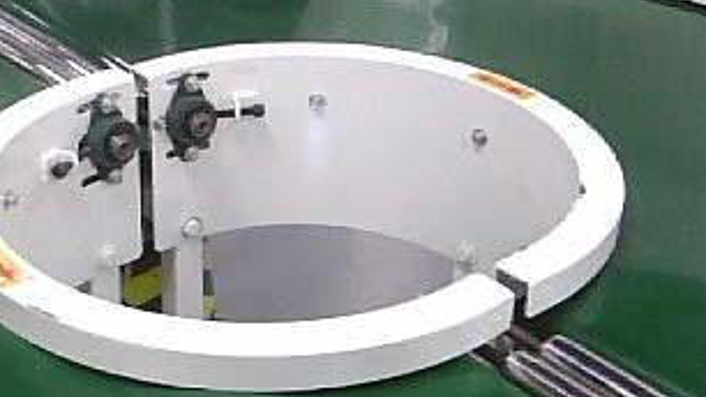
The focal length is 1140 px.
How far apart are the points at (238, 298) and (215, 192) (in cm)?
92.8
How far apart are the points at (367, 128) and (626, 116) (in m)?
0.292
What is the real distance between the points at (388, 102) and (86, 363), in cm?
59.7
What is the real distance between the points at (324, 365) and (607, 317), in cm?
26.6
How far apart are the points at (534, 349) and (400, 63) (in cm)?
48.0
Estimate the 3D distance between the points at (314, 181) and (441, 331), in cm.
56.9
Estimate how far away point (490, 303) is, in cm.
86.3
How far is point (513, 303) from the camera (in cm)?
87.5
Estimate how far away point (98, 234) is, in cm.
128.9
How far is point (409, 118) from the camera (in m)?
1.313
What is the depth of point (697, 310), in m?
0.936
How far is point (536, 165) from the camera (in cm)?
118.0
